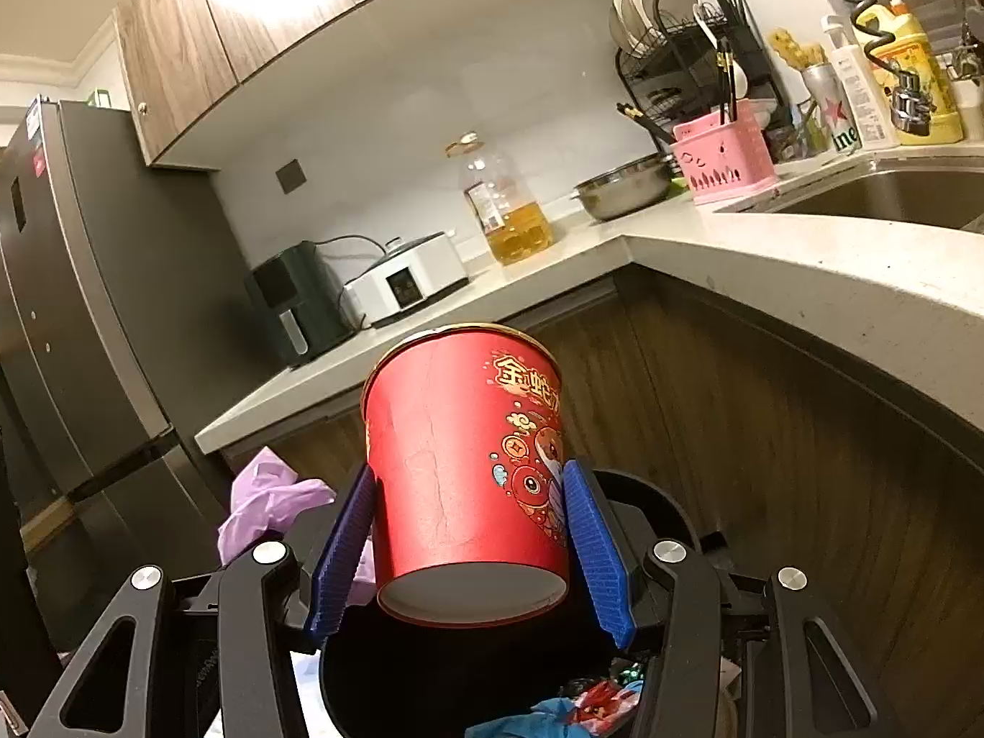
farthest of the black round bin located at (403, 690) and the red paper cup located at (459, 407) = black round bin
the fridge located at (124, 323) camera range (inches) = 29.5
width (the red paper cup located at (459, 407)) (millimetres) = 50
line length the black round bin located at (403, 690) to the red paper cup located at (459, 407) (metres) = 0.256
